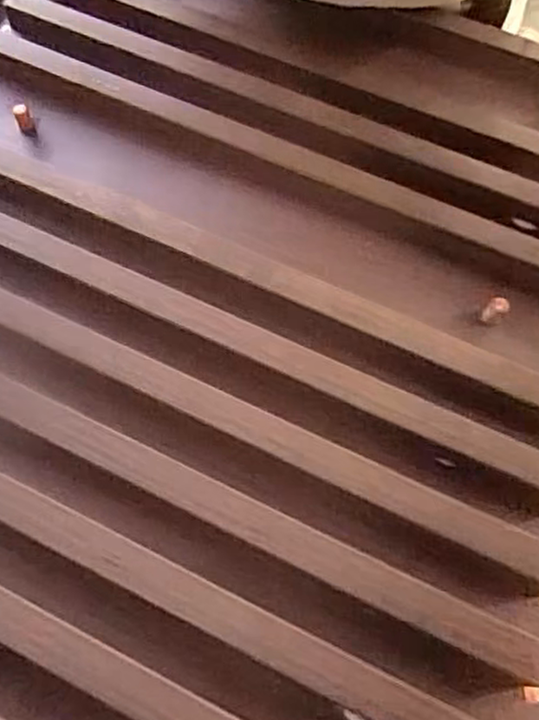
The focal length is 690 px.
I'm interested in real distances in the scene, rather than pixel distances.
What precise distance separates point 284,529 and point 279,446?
0.04 metres

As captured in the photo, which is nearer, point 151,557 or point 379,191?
point 151,557

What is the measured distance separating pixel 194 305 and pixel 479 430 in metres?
0.16

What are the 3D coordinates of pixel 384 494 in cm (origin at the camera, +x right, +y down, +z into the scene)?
(5.4, 6.3, 33.1)

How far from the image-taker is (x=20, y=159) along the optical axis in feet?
1.35

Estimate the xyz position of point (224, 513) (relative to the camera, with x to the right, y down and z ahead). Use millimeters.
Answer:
(-21, 71, 324)

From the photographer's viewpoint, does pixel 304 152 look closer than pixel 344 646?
No

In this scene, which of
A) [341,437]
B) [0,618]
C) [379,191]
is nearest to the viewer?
[0,618]

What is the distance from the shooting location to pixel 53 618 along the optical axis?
0.30 meters

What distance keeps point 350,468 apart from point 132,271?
0.16 metres

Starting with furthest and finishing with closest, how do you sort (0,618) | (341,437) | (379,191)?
(379,191)
(341,437)
(0,618)

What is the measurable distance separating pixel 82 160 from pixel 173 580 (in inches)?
10.23

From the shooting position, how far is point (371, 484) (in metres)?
0.33

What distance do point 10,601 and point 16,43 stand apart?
0.35 m

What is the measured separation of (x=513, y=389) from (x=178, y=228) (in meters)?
0.20

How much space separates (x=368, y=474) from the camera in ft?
1.10

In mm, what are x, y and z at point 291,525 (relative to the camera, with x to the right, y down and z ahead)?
(10, 76, 322)

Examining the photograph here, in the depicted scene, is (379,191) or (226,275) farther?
(379,191)

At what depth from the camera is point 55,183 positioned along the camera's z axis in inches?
15.58

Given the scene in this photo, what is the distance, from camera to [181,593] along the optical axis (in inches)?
11.99

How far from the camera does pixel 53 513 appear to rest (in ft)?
1.02

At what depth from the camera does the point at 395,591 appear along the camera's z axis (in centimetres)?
31.4

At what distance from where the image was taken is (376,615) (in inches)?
12.24
